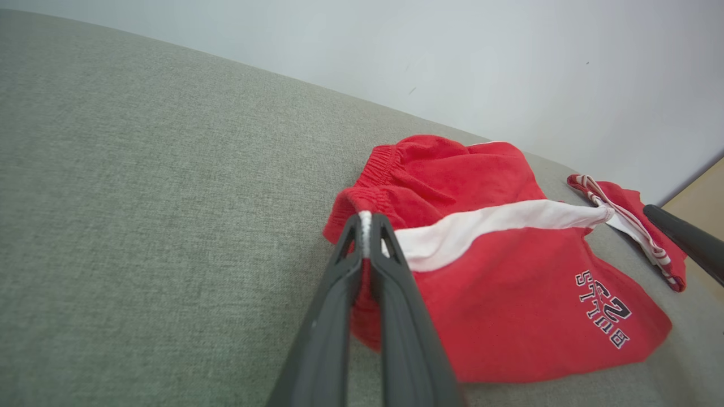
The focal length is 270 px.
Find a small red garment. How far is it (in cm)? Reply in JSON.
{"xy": [544, 317], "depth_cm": 17.2}
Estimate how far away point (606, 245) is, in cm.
31.9
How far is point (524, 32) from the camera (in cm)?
51.8
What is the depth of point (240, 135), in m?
0.202
